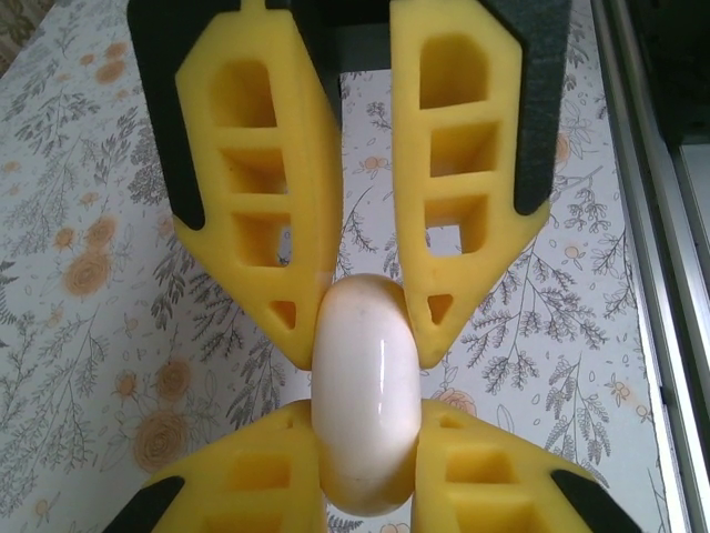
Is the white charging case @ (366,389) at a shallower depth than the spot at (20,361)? yes
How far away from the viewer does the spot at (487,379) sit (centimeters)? around 27.3 cm
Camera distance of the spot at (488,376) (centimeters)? around 27.4 cm
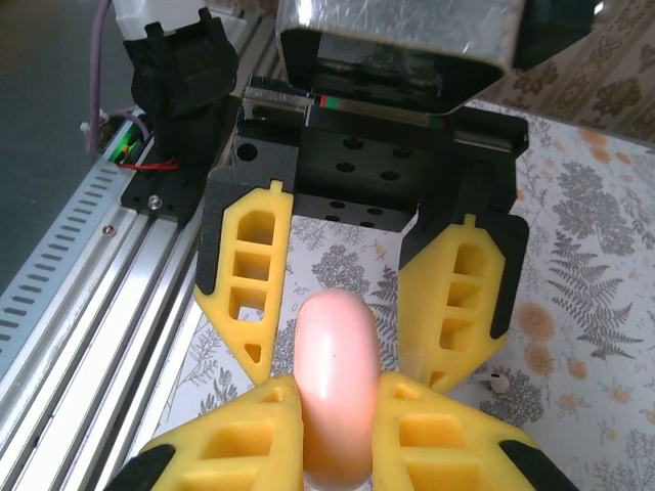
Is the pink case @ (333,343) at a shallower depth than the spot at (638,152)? yes
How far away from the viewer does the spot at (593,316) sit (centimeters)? around 42.2 cm
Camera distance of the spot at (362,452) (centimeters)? around 6.6 cm
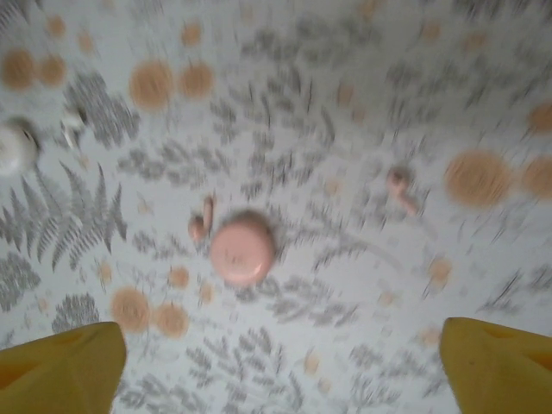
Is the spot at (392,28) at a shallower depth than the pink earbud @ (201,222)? yes
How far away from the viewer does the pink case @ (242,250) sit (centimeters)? around 24.9 cm
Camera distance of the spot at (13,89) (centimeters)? around 31.8 cm
